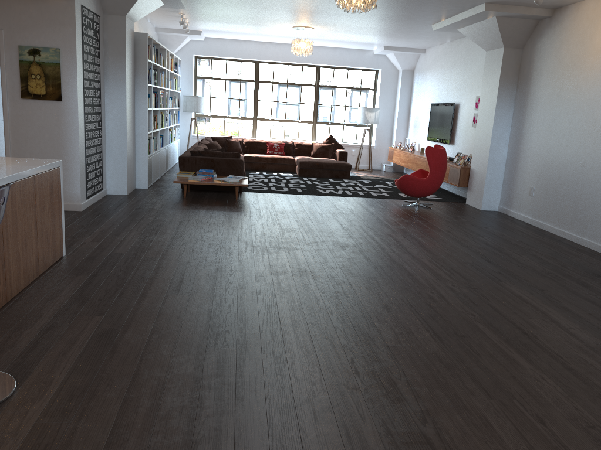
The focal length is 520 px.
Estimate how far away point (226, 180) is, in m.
8.039
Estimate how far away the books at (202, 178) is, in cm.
802.0
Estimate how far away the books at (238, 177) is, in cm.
841.2
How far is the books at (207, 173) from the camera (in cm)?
841.3
